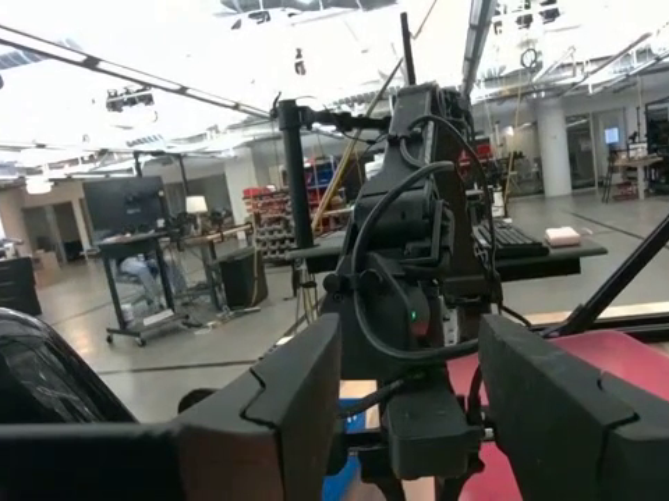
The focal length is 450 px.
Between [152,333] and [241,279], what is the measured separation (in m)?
0.965

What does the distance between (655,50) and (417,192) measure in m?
5.215

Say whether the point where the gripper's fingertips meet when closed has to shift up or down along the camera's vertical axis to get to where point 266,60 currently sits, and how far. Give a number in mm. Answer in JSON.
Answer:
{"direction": "up", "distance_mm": 1910}

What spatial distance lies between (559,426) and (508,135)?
4.926 metres

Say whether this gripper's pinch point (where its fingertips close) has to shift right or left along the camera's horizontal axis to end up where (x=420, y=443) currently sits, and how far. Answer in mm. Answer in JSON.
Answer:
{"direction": "right", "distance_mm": 32}

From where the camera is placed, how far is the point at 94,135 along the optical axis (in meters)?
4.992

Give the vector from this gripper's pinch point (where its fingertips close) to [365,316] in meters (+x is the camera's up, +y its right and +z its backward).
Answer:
(-0.019, 0.000, -0.159)

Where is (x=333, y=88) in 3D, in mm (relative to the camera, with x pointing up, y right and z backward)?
(1649, 1, -4613)

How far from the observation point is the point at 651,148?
430.1cm

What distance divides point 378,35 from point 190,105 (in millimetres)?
2080

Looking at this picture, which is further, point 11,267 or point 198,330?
point 11,267

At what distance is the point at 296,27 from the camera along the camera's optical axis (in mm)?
4461

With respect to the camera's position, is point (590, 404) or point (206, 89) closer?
point (590, 404)

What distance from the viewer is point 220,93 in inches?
183.34

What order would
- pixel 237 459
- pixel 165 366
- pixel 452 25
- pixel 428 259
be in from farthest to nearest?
pixel 452 25 → pixel 165 366 → pixel 428 259 → pixel 237 459

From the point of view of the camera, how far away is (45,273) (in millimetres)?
5193

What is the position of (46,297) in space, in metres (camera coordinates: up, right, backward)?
(-0.522, -3.199, -5.265)

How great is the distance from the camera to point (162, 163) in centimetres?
497.5

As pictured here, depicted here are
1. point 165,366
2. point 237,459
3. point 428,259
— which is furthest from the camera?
point 165,366

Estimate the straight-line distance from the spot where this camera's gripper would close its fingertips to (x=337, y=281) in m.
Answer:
0.169

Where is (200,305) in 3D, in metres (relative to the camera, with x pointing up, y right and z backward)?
(-0.545, -1.318, -4.572)

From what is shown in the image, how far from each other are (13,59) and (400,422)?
17.370 ft

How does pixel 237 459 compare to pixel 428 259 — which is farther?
pixel 428 259

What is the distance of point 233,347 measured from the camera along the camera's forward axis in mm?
3518

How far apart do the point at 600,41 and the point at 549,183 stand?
4.665ft

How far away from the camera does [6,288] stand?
496.2 centimetres

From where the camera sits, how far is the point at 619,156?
4.378 meters
